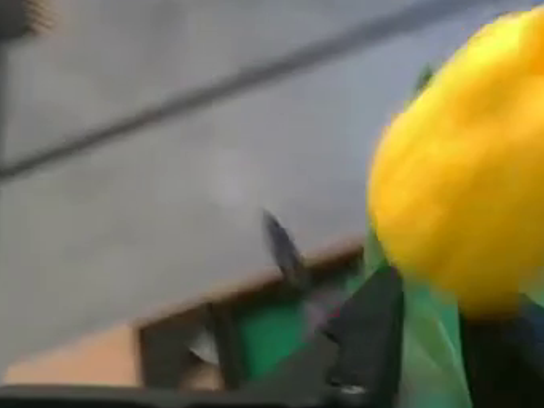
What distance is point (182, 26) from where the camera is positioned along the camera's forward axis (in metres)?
2.127

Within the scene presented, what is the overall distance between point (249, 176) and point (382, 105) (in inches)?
18.70

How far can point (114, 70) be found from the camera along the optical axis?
2070 mm

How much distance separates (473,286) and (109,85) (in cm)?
209.1

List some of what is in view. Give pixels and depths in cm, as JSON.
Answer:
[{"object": "bud", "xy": [509, 171], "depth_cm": 7.2}]

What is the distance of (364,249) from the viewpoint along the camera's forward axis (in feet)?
1.362

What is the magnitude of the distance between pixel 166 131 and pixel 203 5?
2.230 ft

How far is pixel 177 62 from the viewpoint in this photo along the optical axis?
6.575 feet

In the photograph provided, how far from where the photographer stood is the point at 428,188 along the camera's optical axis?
0.079 metres

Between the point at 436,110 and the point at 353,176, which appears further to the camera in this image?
the point at 353,176

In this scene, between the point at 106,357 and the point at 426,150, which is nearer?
the point at 426,150

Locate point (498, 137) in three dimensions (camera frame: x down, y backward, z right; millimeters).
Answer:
(-10, -73, 34)

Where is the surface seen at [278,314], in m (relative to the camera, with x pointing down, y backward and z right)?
(0.087, -0.411, 0.006)

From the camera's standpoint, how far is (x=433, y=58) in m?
1.690

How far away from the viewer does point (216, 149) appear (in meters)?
1.707

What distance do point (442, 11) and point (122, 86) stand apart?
120.3cm

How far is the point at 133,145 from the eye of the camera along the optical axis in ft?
5.954
